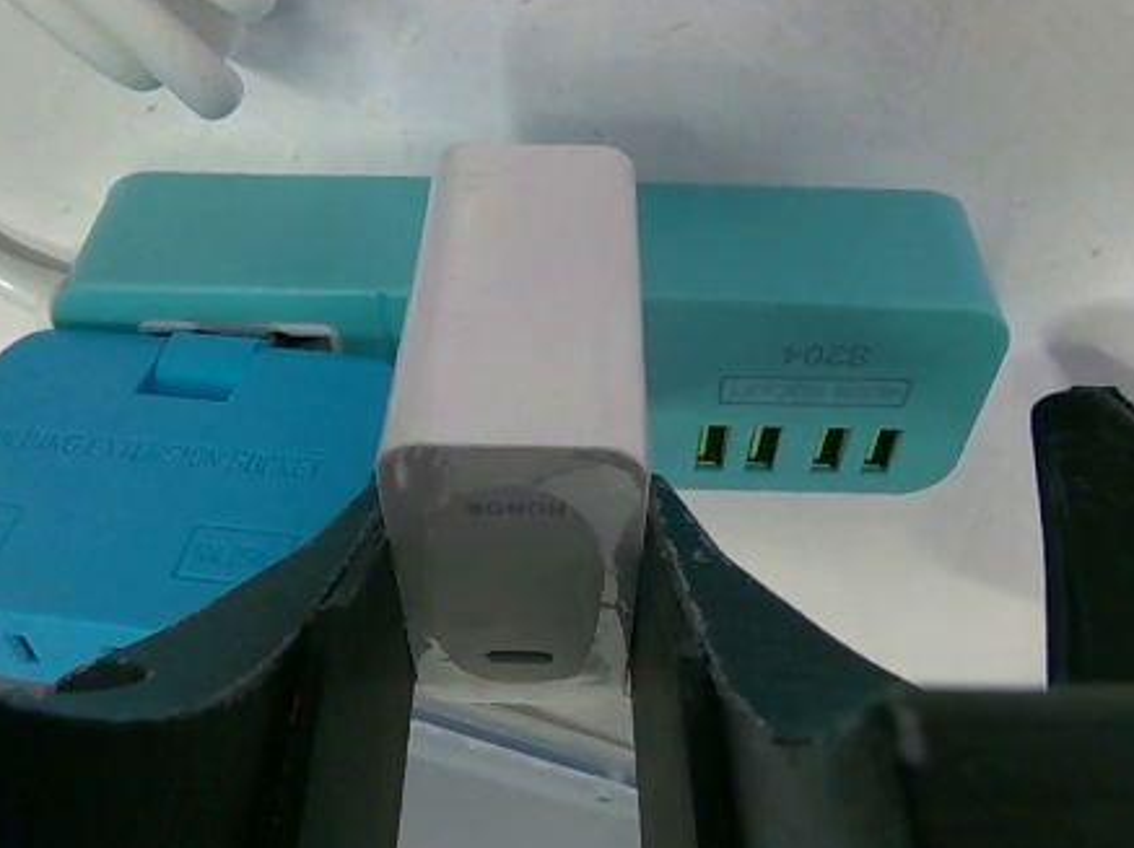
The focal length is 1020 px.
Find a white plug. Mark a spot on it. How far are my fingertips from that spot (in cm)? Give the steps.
Where the fingertips would meet: pixel (529, 490), depth ≈ 14.9 cm
White plug: pixel (512, 460), depth ≈ 10.9 cm
Forward = object depth − fingertip depth = 10.9 − 14.9 = -4.0 cm
Right of the fingertips ≈ 0.0 cm
Down from the fingertips ≈ -0.8 cm
Straight-line distance = √(forward² + right² + down²) = √((-4.0)² + 0.0² + (-0.8)²) = 4.1 cm
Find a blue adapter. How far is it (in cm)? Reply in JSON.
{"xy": [115, 478], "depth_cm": 14.0}
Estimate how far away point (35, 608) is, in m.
0.127
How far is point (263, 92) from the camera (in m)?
0.170
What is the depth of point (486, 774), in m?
0.352
